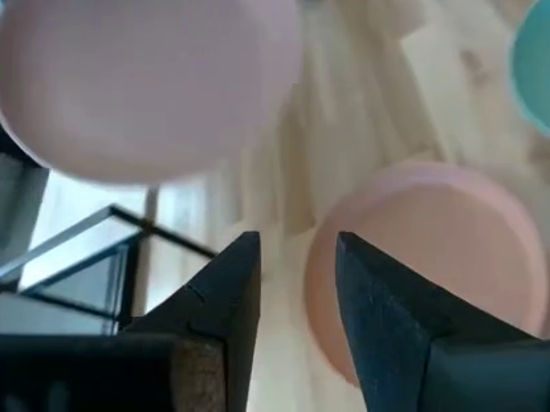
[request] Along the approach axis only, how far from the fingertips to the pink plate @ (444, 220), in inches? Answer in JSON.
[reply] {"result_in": 8.6}
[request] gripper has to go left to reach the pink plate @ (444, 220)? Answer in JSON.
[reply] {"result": false}
